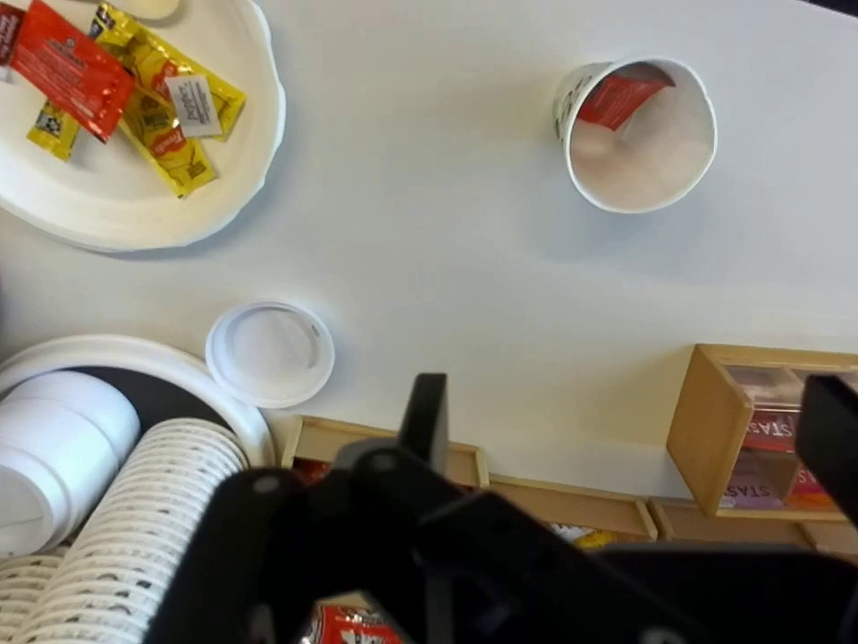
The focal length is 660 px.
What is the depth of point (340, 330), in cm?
51.7
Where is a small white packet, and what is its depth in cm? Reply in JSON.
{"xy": [193, 105], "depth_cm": 42.5}
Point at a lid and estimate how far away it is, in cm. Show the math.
Location: (270, 353)
Edges: (210, 329), (329, 377)
Apparent size = √((329 - 210)² + (377 - 329)²) = 128 px
True size ≈ 9.3 cm
Distance from the camera = focal length × true size / apparent size = 660 × 9.3 / 128 = 48.0 cm
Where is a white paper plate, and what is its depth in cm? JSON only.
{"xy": [101, 215], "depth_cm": 44.7}
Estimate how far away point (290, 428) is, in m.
0.534
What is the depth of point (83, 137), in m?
0.430
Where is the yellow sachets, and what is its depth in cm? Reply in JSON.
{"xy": [177, 68], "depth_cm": 41.4}
